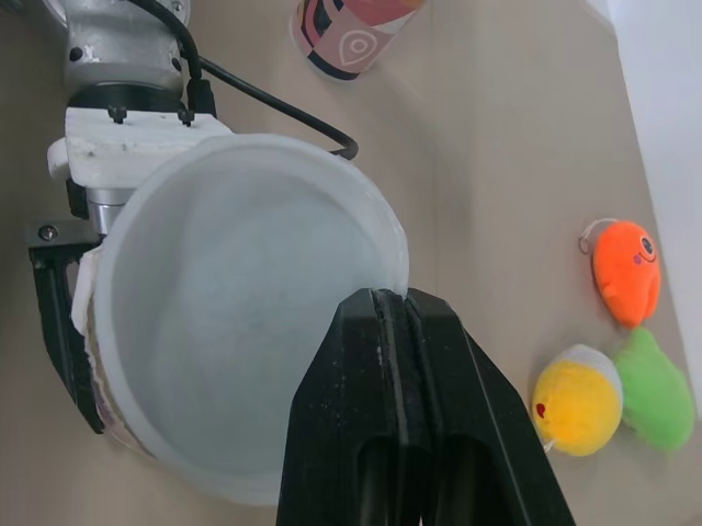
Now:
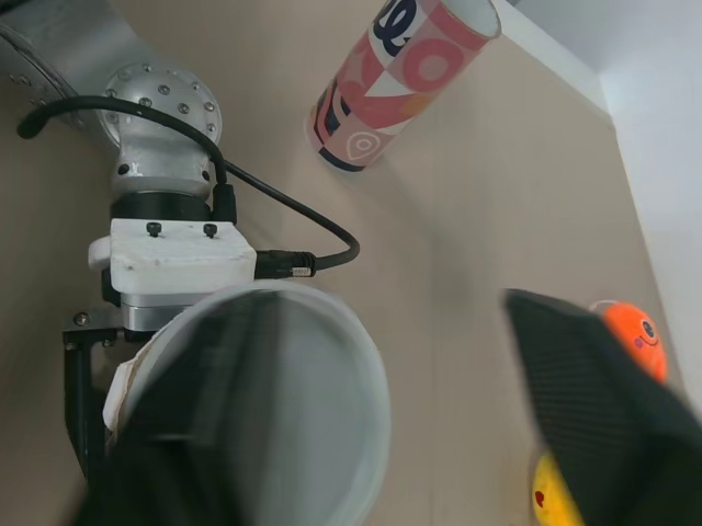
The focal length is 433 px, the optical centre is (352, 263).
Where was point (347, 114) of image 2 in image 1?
[339, 8]
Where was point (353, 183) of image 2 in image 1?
[347, 92]
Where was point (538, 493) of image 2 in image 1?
[539, 406]
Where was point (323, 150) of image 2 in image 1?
[312, 55]
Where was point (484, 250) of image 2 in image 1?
[485, 167]
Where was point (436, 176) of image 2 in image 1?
[434, 87]
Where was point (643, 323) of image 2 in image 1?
[642, 240]
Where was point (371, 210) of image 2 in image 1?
[367, 123]
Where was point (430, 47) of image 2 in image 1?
out of view
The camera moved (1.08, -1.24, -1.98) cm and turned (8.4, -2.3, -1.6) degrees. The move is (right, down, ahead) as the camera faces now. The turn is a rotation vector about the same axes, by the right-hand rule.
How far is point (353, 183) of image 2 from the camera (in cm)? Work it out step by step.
Same point in image 1: (347, 92)
Lens distortion: small
With the camera's turn undone = (347, 92) rotated by (-8.4, 2.3, 1.6) degrees = (368, 162)
Parallax in y = 162 - 183 = -21 px
Pixels from centre = 162 - 263 = -101 px
Depth = (focal length * move down - pixels from centre * move ahead) / parallax = (433 * (-1.24) - (-101) * (-1.98)) / (-21) = (-536.92 - 199.98) / (-21) = -736.9 / (-21) = 35.1 cm
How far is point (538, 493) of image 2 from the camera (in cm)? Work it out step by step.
Same point in image 1: (539, 406)
Lens distortion: small
With the camera's turn undone = (539, 406) rotated by (-8.4, 2.3, 1.6) degrees = (568, 490)
Parallax in x = 568 - 538 = 30 px
Pixels from centre = 568 - 352 = 216 px
Depth = (focal length * move right - pixels from centre * move ahead) / parallax = (433 * 1.08 - 216 * (-1.98)) / 30 = (467.64 - (-427.68)) / 30 = 895.32 / 30 = 29.8 cm
